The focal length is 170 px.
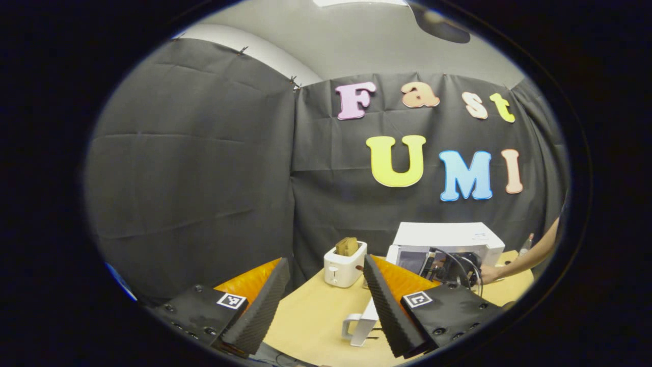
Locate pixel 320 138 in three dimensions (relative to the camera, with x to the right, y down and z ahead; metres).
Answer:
(-0.046, -0.357, 1.038)

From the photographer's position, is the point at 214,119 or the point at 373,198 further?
the point at 373,198

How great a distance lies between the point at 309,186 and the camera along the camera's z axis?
1027 millimetres

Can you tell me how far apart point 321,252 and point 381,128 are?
98.1cm

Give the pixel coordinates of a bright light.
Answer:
(356, 3)

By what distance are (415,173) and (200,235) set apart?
1.124 meters

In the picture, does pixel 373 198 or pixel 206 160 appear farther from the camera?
pixel 373 198

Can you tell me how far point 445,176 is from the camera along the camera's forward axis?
74.5cm

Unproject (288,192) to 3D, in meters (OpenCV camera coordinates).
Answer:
(-0.248, 0.048, 1.012)

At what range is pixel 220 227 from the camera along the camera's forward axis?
1.993 ft

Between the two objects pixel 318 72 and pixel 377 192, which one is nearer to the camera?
pixel 377 192

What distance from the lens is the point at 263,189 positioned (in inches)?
33.38

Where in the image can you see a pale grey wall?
(356, 46)

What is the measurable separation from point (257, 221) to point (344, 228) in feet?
1.633

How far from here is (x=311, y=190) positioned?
102.3 cm

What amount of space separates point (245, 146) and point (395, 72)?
4.016ft

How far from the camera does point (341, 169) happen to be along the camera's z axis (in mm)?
964

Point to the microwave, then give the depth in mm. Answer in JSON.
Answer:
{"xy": [448, 239], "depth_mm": 431}

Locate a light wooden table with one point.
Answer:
(316, 316)

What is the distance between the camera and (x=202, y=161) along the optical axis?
547 mm

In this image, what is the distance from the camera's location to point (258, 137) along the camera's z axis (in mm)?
820
